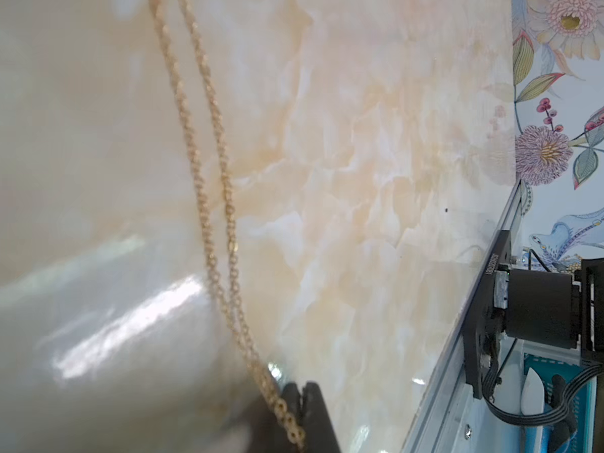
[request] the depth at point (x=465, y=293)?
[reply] 27 centimetres from the camera.
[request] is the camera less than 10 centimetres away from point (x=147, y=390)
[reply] Yes.
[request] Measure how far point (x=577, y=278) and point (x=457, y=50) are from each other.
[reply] I'd say 22 centimetres.
